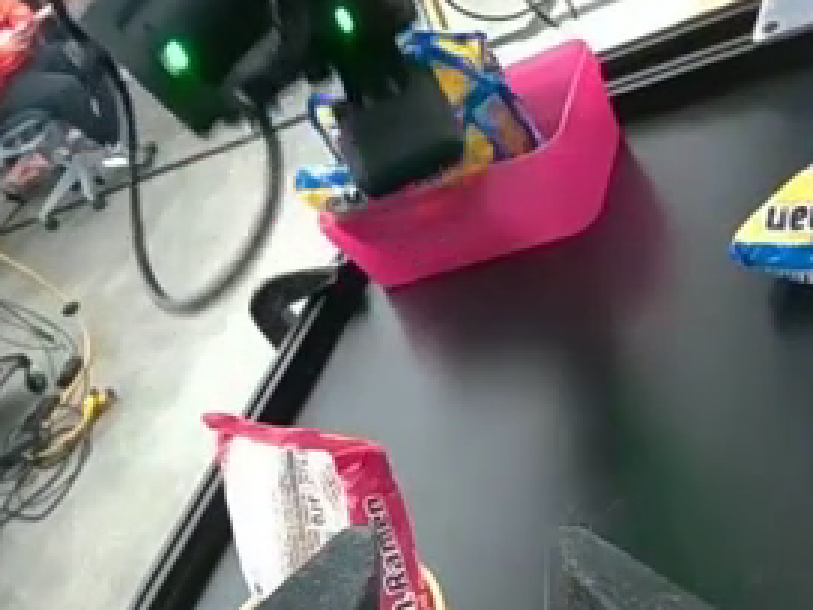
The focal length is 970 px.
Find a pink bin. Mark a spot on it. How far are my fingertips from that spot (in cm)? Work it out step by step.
Where the fingertips would meet: pixel (465, 570), depth: about 11.0 cm
Pink bin: pixel (422, 231), depth: about 61.1 cm
Forward = object depth - fingertip depth = 61.1 - 11.0 = 50.1 cm
Right of the fingertips: about 1.9 cm
Down from the fingertips: about -12.5 cm
Total distance = sqrt(forward^2 + right^2 + down^2) = sqrt(50.1^2 + 1.9^2 + (-12.5)^2) = 51.7 cm
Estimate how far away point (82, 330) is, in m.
3.586
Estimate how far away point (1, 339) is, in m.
3.827
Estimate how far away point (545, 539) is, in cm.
43.6
